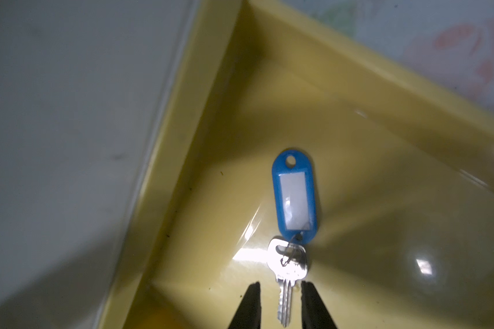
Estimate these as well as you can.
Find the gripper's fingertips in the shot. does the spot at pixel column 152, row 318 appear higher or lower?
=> lower
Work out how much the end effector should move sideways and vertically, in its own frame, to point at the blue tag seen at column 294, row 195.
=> 0.9 cm to the right, then 3.3 cm up
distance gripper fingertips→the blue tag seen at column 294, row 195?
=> ~4.5 cm
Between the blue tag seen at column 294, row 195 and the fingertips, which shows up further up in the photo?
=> the blue tag seen at column 294, row 195
